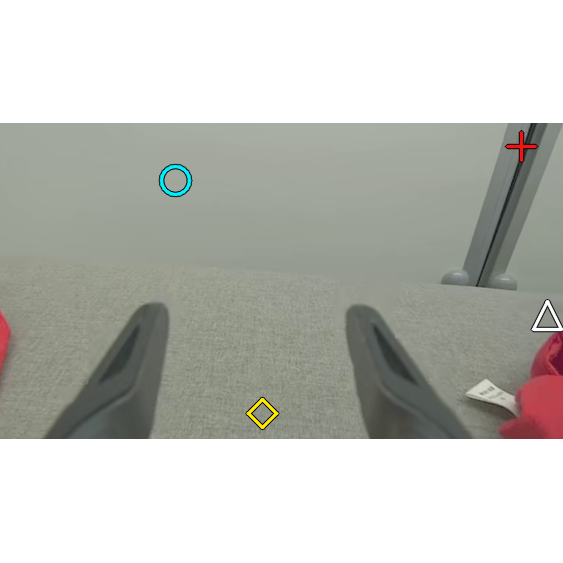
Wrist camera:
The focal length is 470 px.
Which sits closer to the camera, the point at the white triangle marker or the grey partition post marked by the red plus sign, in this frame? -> The point at the white triangle marker
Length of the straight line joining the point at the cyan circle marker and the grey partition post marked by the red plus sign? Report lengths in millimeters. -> 467 millimetres
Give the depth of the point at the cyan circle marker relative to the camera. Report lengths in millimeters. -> 659 millimetres
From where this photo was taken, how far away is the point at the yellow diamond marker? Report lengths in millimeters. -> 241 millimetres
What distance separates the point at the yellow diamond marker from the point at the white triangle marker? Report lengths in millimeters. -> 251 millimetres
